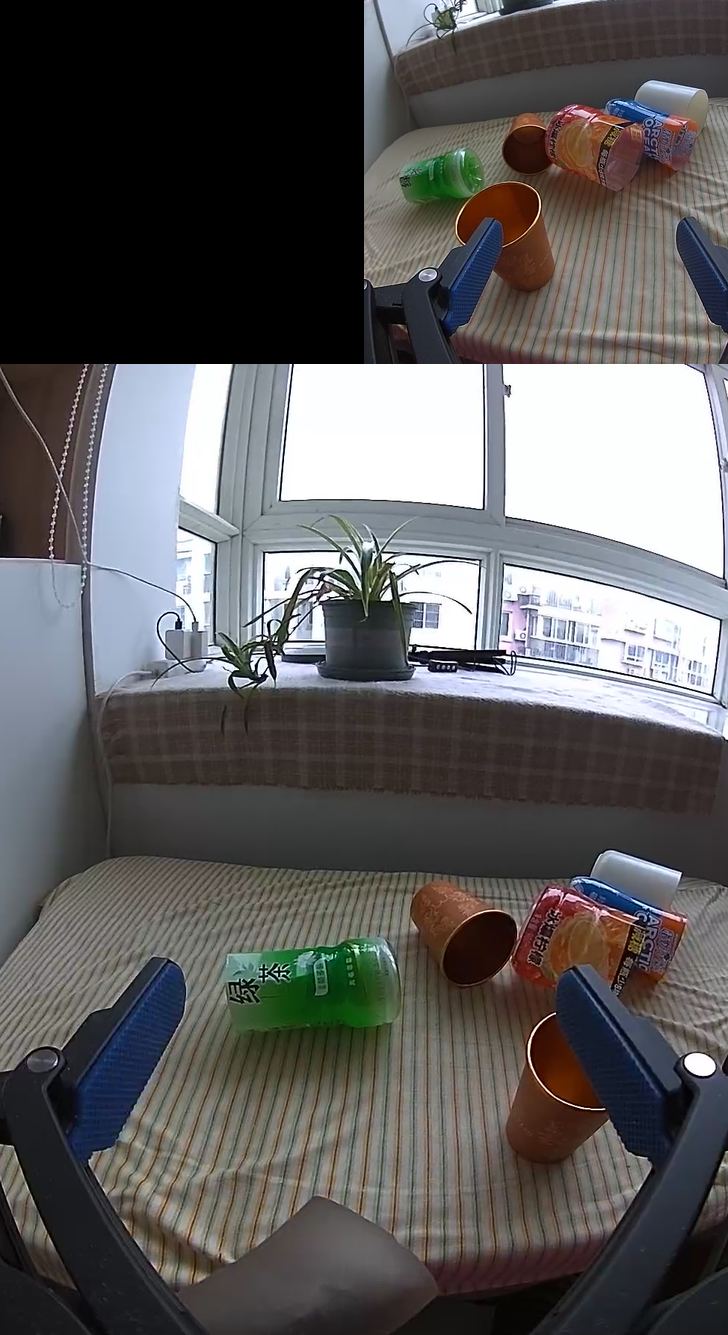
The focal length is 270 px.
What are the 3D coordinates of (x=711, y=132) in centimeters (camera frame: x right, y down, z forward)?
(23.8, -6.8, 32.5)

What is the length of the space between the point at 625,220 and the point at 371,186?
48.3 centimetres

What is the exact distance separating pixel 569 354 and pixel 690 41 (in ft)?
1.805

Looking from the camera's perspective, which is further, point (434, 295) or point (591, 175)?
point (591, 175)

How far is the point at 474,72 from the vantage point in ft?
1.923

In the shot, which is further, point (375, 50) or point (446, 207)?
point (375, 50)

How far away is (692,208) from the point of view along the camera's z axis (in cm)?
25.0

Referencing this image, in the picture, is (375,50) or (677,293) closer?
(677,293)

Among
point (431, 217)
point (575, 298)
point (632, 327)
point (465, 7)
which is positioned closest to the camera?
point (632, 327)

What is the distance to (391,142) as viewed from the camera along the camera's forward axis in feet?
2.177

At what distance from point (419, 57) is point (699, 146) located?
2.226 feet

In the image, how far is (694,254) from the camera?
0.087 meters

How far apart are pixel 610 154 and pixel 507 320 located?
18.8 centimetres

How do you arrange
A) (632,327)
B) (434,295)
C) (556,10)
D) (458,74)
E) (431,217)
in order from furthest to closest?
(458,74) > (556,10) > (431,217) > (632,327) > (434,295)

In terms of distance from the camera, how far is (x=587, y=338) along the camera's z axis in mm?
184

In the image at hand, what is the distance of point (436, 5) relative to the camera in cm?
69.6

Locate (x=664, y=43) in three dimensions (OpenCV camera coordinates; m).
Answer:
(0.231, -0.275, 0.437)

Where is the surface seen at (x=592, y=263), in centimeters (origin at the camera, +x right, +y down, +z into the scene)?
(4.2, 7.8, 24.2)

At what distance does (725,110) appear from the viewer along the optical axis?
1.154 feet

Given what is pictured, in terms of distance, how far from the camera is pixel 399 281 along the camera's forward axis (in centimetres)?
27.1

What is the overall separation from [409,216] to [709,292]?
1.286ft

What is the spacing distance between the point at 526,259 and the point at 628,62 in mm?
454

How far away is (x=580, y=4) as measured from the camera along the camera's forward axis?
1.426 feet
